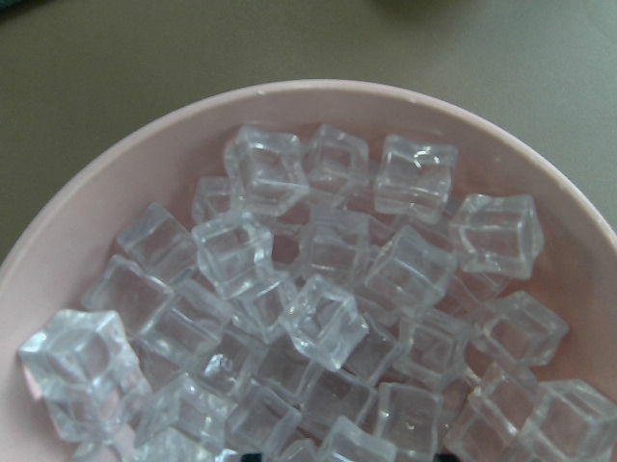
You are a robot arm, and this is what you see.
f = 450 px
Query: Could you check if pixel (112, 299) is closer to the camera than 30 centimeters? (yes/no)
Result: Yes
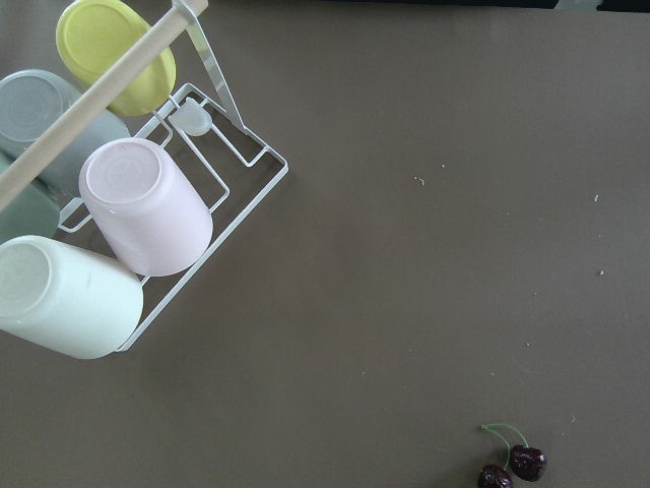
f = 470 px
Query: Could you check if pixel (219, 303) is closer to the camera than 100 centimeters? (yes/no)
Result: Yes
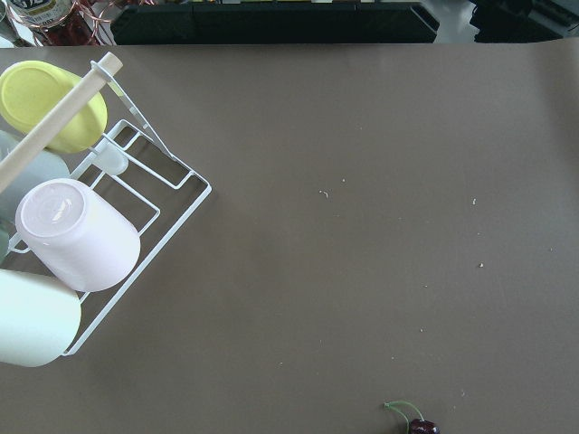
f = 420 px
Query: Could you check if pixel (364, 136) is closer to the camera than 30 centimeters? (yes/no)
Result: No
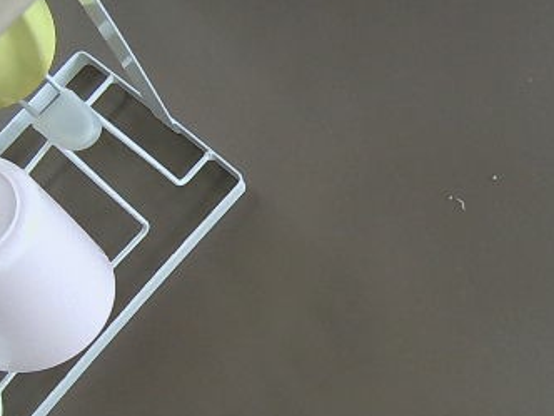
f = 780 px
Query: Could you check if pixel (291, 383) is closer to the camera than 80 centimeters? (yes/no)
Result: Yes
